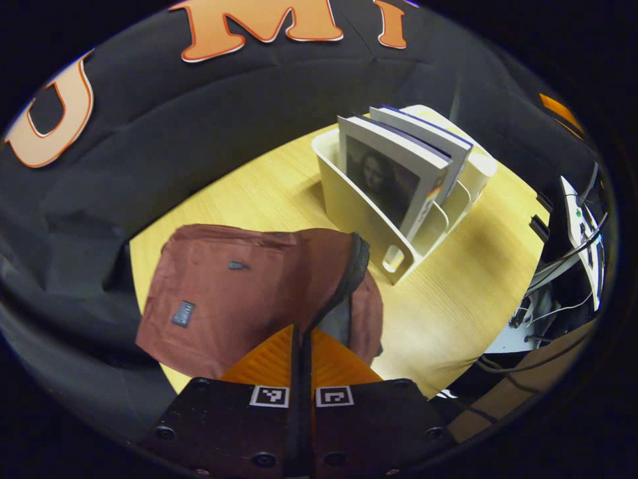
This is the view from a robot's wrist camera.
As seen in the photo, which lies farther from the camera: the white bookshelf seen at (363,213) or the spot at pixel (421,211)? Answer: The white bookshelf seen at (363,213).
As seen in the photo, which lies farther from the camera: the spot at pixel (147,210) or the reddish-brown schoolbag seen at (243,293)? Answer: The spot at pixel (147,210).
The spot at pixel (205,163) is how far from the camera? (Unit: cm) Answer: 43.9 cm.
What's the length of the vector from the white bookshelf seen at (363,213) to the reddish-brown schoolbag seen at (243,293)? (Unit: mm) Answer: 229 mm.
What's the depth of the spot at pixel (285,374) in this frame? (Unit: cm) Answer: 8.1 cm.
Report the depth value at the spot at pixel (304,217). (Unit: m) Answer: 0.453 m.
